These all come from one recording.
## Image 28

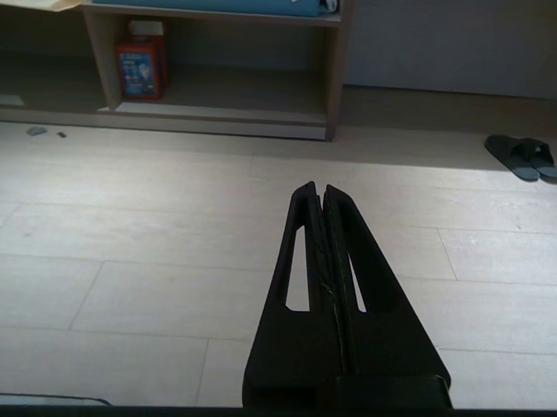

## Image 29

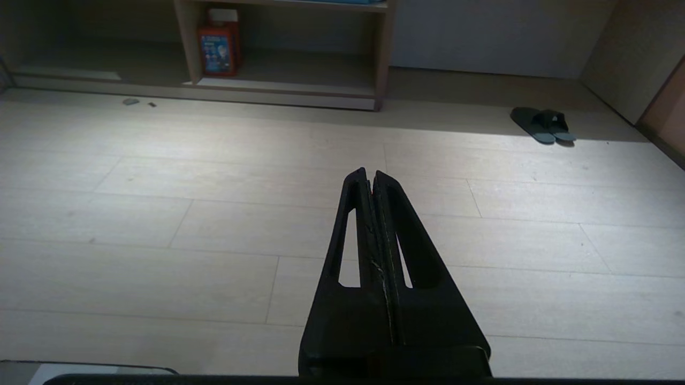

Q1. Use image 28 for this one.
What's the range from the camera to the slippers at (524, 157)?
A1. 1.34 m, roughly.

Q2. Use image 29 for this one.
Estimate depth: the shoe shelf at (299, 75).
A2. Looks like 1.61 m.

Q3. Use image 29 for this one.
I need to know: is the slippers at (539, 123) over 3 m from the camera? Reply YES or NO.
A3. NO.

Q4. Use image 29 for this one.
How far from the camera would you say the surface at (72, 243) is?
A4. It's about 0.90 m away.

